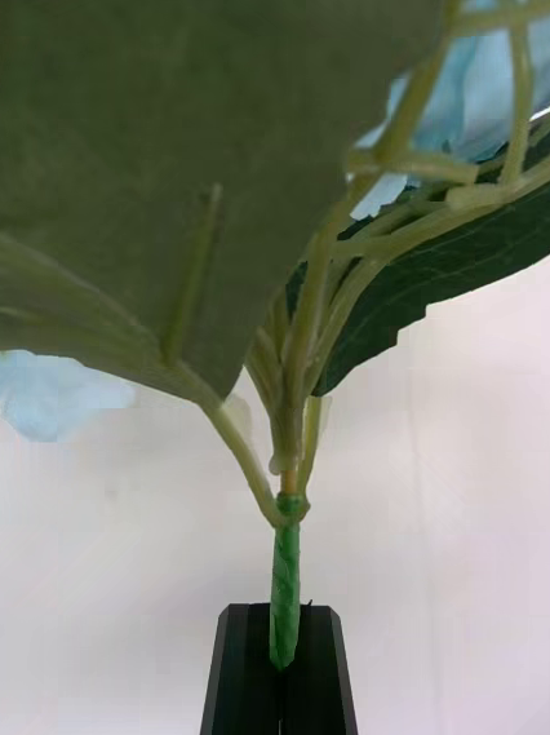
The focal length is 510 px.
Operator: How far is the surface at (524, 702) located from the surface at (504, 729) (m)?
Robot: Approximately 0.023 meters.
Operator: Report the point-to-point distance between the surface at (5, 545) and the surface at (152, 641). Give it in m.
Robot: Estimated: 0.081 meters.
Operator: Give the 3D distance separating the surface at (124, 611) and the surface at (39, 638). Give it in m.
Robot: They're about 0.035 meters apart.
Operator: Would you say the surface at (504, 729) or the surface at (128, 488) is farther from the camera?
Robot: The surface at (504, 729), it's more distant.
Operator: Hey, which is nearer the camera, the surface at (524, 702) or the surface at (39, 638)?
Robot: Closer: the surface at (39, 638)
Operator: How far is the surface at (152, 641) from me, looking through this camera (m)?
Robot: It's 0.235 meters away.
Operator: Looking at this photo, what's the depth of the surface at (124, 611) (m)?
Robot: The surface at (124, 611) sits about 0.228 meters away.
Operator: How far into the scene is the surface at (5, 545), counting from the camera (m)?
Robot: 0.206 meters.
